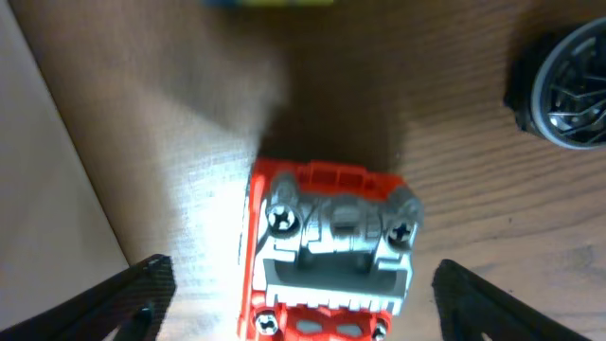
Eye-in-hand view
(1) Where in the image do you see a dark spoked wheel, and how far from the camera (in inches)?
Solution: [568, 85], 4.7 inches
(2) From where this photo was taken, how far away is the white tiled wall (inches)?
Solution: no white tiled wall visible
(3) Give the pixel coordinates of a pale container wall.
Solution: [39, 189]
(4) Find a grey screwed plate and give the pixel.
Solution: [326, 236]
